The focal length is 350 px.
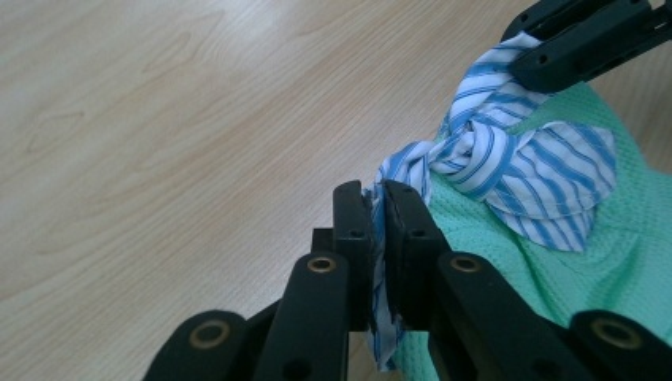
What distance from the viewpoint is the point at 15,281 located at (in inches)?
5.77

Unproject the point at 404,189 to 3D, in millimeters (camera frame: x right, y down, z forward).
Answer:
(18, 0, 93)

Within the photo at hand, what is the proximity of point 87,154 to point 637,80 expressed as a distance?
297 millimetres

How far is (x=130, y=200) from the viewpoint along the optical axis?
16.1cm

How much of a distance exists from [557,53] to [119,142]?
0.20 m

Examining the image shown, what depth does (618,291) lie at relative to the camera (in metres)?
0.12

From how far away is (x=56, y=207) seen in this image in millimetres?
160

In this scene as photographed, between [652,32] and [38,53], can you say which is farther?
[38,53]

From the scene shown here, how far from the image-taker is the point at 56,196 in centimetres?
16.2

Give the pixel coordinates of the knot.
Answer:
(463, 154)

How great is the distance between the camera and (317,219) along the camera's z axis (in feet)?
0.52

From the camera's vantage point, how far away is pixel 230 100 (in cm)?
18.4

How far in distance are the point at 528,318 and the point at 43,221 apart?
19.5 cm

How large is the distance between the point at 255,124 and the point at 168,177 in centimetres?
5.0

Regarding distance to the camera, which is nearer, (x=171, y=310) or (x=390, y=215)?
(x=390, y=215)

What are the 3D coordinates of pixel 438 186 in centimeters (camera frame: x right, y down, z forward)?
(4.1, -0.2, 13.8)

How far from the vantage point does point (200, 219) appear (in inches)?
6.20

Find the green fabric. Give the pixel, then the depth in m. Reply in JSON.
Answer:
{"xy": [617, 253], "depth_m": 0.132}
